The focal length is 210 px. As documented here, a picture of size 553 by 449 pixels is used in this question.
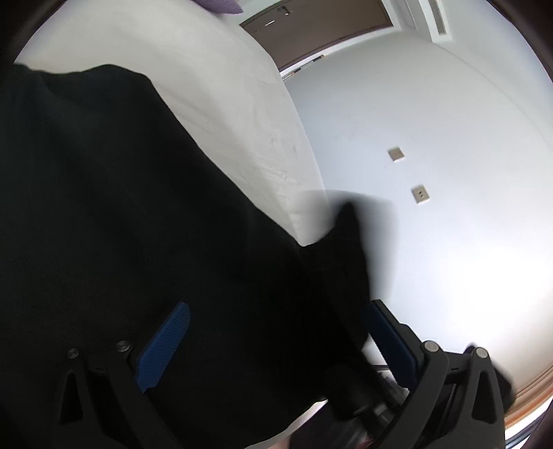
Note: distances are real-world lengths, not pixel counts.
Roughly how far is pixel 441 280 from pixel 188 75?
1217 mm

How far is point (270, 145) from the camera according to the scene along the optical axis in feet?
1.109

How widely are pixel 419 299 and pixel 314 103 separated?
5.743 feet

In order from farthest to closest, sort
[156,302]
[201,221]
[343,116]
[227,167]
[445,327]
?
[343,116] > [445,327] > [227,167] > [201,221] > [156,302]

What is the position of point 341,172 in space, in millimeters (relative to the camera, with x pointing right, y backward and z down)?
(401, -1282, -426)

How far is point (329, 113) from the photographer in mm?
1493

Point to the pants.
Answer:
(349,255)

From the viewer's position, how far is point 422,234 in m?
0.941

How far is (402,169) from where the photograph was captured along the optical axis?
1.069m

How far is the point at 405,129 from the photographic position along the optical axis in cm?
111.1

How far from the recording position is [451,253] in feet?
2.725

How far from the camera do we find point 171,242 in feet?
0.418

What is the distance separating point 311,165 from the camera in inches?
19.41

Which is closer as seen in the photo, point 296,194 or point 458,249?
point 296,194

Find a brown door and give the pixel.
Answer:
[311,31]

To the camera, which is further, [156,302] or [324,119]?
[324,119]

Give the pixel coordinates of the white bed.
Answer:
(214, 79)

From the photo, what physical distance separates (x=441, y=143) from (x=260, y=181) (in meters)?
1.376

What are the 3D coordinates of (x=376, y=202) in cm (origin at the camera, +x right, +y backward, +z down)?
(55.9, -111.7, -20.8)

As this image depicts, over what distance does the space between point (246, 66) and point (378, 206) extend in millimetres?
979
